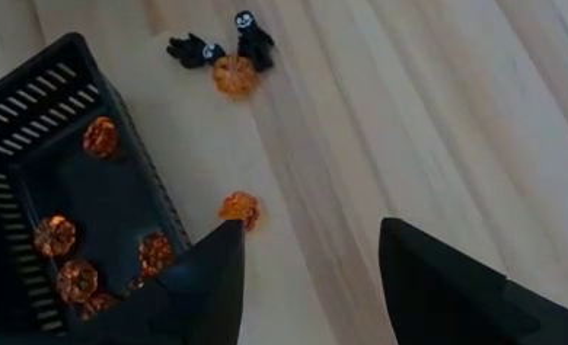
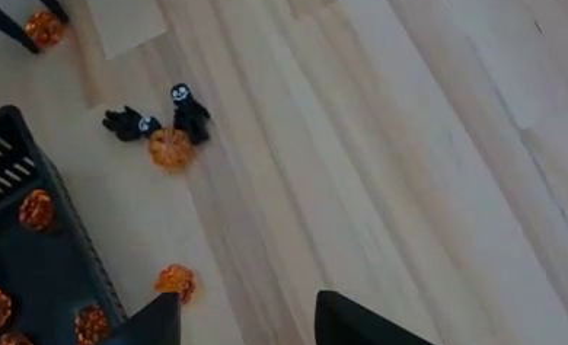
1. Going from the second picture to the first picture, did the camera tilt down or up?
down
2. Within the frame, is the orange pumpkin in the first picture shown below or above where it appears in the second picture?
above
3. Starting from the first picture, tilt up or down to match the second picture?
up
